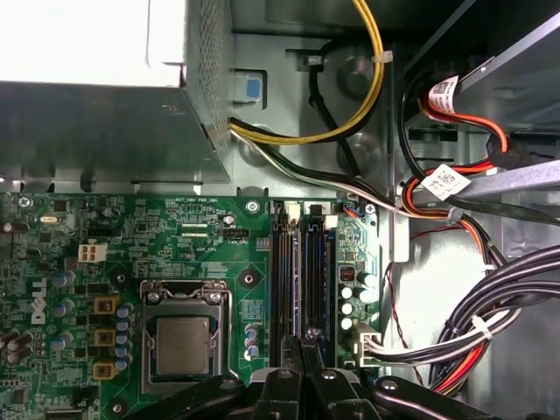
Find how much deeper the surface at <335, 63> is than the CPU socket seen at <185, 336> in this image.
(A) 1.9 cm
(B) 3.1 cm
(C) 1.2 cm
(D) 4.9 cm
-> B
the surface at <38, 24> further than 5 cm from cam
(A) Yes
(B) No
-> A
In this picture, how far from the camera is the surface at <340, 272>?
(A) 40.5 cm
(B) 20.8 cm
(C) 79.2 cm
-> B
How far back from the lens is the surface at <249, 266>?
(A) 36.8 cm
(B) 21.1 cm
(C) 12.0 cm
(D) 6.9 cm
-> B
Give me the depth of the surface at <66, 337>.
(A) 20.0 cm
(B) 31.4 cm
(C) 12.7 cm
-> A
